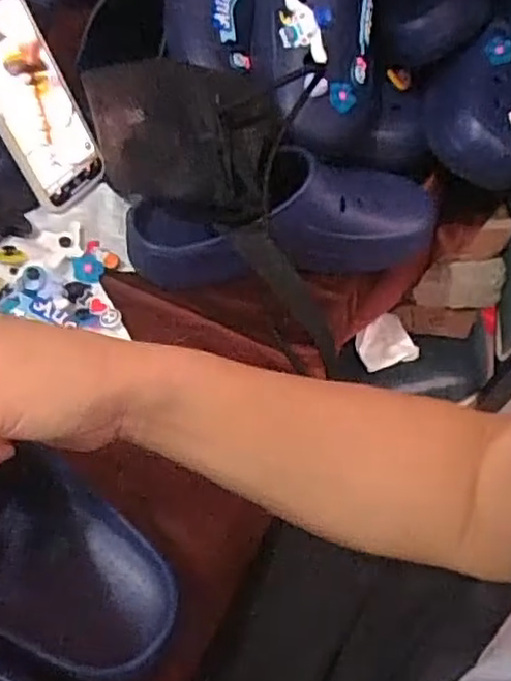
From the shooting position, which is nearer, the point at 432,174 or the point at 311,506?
the point at 311,506

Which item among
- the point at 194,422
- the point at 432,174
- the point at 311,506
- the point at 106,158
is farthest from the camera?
the point at 432,174

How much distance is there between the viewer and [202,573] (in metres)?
0.443

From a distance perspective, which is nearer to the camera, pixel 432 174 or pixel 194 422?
pixel 194 422

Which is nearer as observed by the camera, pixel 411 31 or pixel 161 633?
pixel 161 633

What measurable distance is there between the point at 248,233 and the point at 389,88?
0.278m

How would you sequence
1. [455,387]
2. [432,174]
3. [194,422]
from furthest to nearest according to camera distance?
[455,387] → [432,174] → [194,422]

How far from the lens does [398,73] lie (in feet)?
2.314

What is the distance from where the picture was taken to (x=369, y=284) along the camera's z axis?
2.053 feet

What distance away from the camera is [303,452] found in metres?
0.351

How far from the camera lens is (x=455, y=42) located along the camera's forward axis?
67.6 centimetres

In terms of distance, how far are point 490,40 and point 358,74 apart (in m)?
0.136

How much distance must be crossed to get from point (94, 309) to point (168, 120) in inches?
6.24

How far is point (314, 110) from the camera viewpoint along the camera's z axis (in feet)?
2.005

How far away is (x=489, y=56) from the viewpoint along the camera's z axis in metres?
0.674

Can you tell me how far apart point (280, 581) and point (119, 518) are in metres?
0.127

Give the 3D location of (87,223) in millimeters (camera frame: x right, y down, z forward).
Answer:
(-146, -101, 600)

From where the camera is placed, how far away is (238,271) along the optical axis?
553 millimetres

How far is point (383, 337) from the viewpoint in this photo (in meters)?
0.772

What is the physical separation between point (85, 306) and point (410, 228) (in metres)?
0.280

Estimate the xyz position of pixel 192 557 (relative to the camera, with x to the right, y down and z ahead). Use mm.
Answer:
(-41, 143, 444)

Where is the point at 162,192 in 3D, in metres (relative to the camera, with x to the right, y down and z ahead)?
(-0.077, -0.122, 0.582)

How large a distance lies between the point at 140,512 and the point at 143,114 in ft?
1.029
